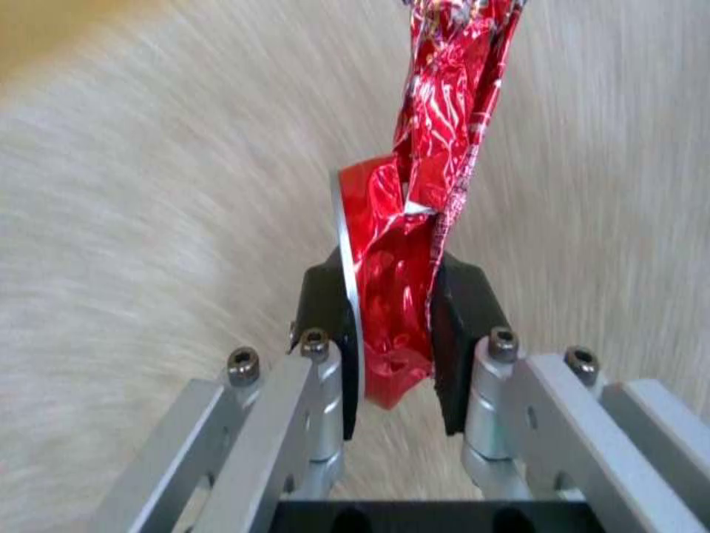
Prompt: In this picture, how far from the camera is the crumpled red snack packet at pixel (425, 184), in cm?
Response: 10.2

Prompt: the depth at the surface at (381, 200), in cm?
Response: 10.5

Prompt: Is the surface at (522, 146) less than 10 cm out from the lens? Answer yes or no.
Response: No.

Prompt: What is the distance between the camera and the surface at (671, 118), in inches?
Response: 8.3

